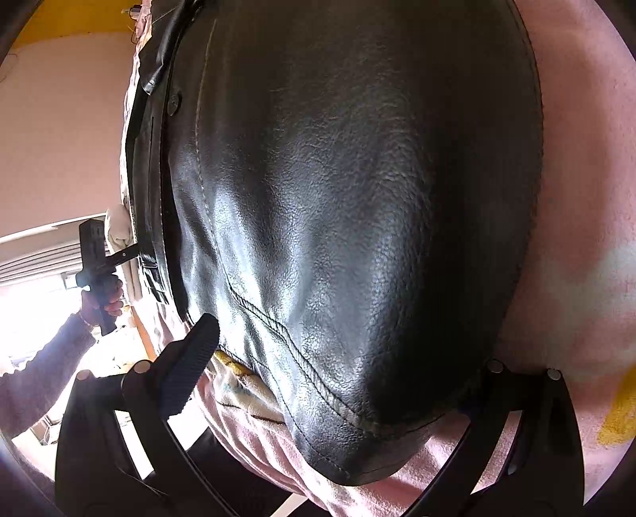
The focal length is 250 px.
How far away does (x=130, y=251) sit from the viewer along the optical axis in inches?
14.33

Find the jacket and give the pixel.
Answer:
(358,219)

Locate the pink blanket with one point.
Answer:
(576, 199)
